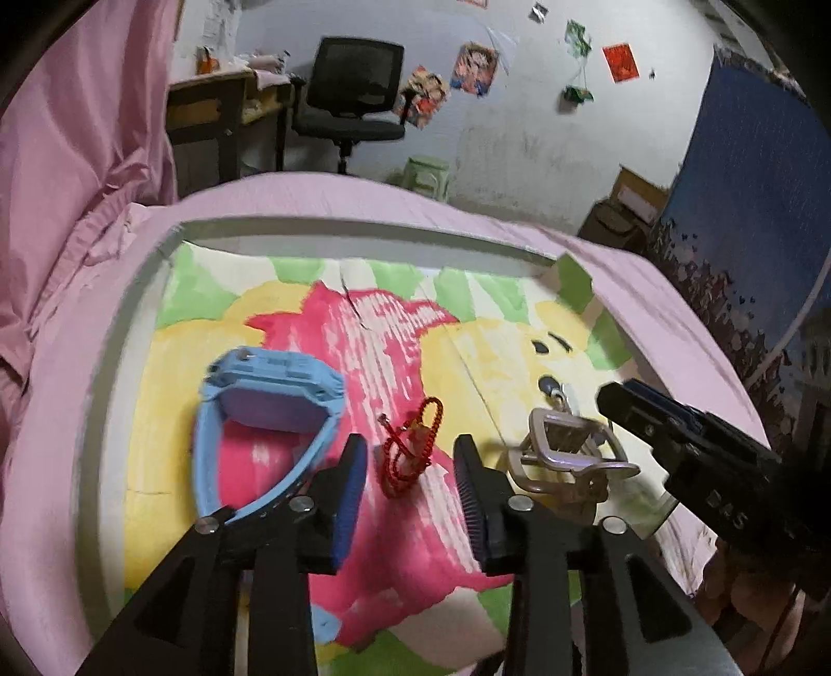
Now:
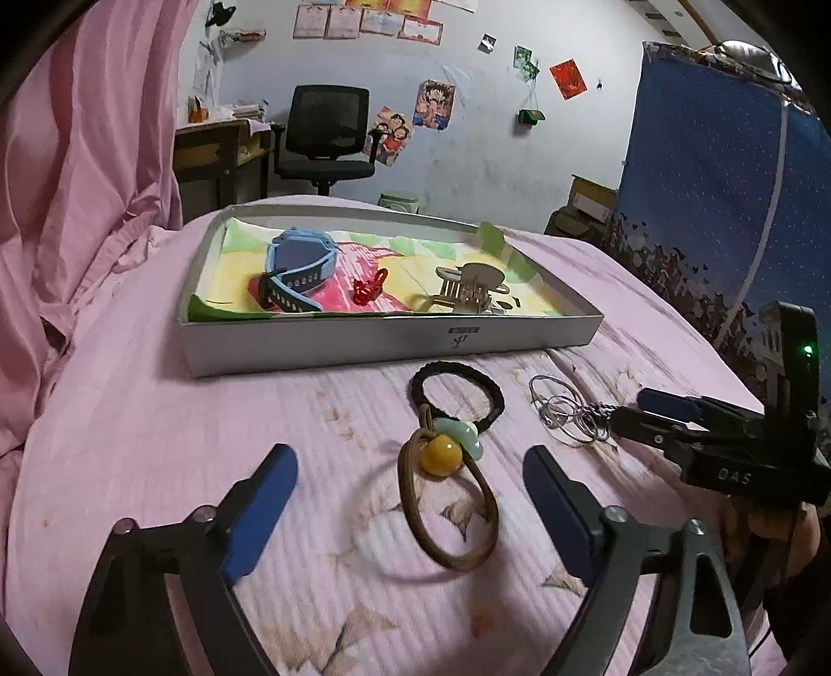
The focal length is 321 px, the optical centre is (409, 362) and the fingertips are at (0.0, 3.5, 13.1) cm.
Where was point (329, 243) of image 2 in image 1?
[324, 384]
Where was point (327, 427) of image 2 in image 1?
out of view
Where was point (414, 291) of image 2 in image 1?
[483, 434]
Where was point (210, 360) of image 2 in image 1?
out of view
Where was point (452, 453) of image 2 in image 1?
out of view
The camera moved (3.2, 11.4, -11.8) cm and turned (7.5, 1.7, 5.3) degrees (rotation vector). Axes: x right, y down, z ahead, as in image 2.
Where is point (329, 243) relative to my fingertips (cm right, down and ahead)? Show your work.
In image 1: (324, 384)
Lens distortion: small
With the camera's turn undone = (324, 384) rotated by (-7.5, -1.7, -5.3) degrees = (316, 436)
Parallax in y = 436 - 243 = 193 px
Pixels from centre = 436 - 362 = 74 px
Depth = (focal length * move down - pixels from centre * move ahead) / parallax = (321 * 11.4 - 74 * (-11.8)) / 193 = (3659.4 - (-873.2)) / 193 = 4532.6 / 193 = 23.5 cm
Right of the camera ≈ -6.3 cm
Down from the camera ≈ -9.4 cm
Offset = (right, down, depth) - fingertips = (-6.3, -9.4, 23.5) - (0.0, 3.5, 13.1) = (-6.3, -12.9, 10.4) cm
Between the fingers? no
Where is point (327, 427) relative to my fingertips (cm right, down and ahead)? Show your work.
In image 1: out of view, so can't triangulate
Depth by eye ≈ 13.6 cm
Right of the camera ≈ -3.6 cm
Down from the camera ≈ 2.9 cm
Offset = (right, down, depth) - fingertips = (-3.6, 2.9, 13.6) - (0.0, 3.5, 13.1) = (-3.6, -0.6, 0.5) cm
Between the fingers? maybe
